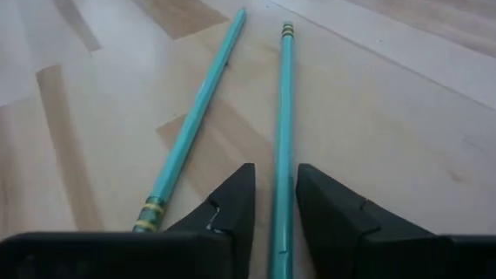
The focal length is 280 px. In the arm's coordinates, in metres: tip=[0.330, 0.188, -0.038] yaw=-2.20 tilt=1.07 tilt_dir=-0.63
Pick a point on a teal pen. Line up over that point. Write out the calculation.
Teal pen: pixel (150, 216)
Where the gripper would land: (279, 174)
Gap right in the picture ≈ -0.040 m
Gap up in the picture ≈ -0.023 m
Picture right, in the arm's axes = (cos(yaw), sin(yaw)) = (cos(-2.20), sin(-2.20)) = (-0.589, -0.808)
Picture up, in the arm's axes = (-sin(yaw), cos(yaw)) = (0.808, -0.589)
Move = gap right × picture right + gap up × picture up = -0.040 × (-0.589, -0.808) + (-0.023) × (0.808, -0.589) = (0.005, 0.046) m
Goal = tip + move = (0.330, 0.188) + (0.005, 0.046) = (0.335, 0.234) m
Length of the move = √(0.005² + 0.046²) = 0.046 m
Lined up already (within 0.02 m)? 0.046 ≥ 0.02, so no
